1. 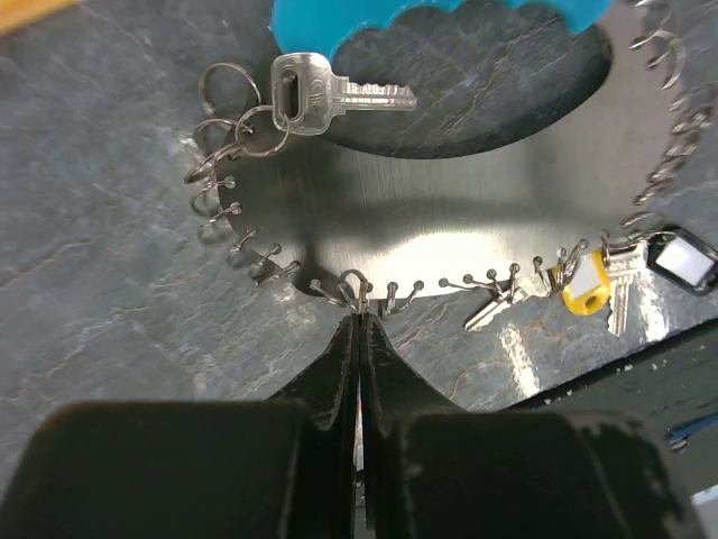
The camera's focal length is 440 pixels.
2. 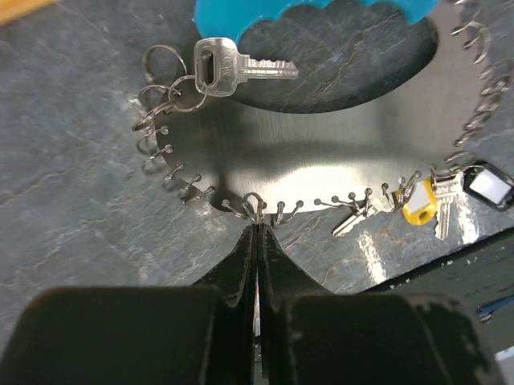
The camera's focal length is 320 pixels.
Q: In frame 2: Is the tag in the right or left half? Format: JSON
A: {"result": "right"}
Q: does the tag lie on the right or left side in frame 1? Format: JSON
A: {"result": "right"}
